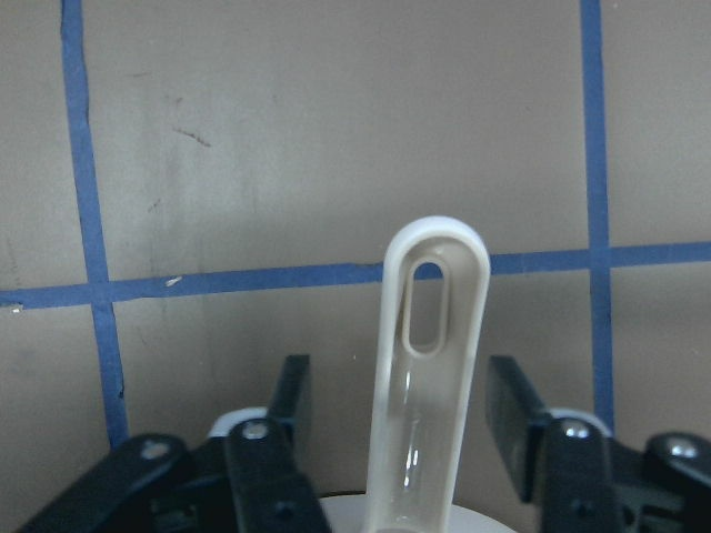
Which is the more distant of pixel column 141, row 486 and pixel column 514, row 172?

Pixel column 514, row 172.

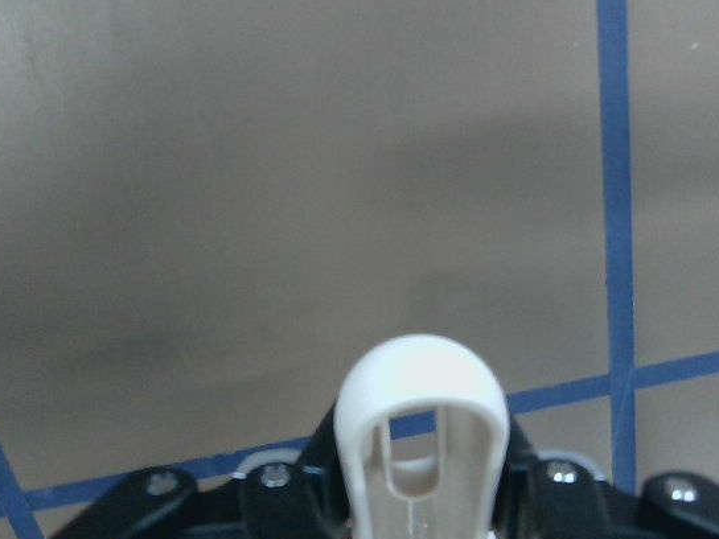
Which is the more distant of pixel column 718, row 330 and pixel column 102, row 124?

Pixel column 718, row 330.

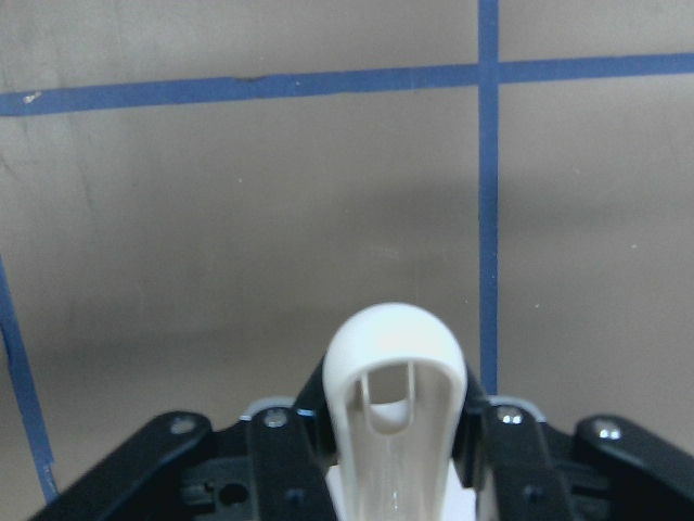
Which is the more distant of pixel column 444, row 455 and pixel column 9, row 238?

Pixel column 9, row 238.

